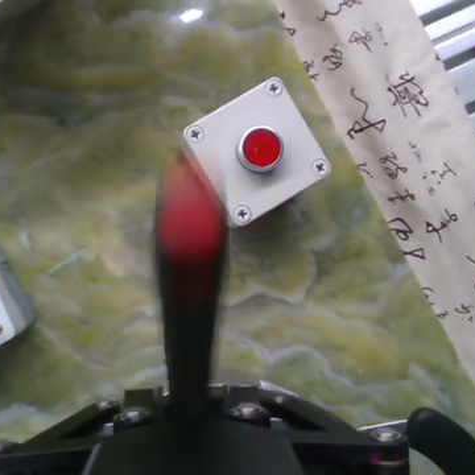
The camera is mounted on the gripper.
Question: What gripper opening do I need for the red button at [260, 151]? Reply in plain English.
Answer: Close to 26 millimeters.

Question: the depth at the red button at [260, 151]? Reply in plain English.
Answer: I'd estimate 372 millimeters.

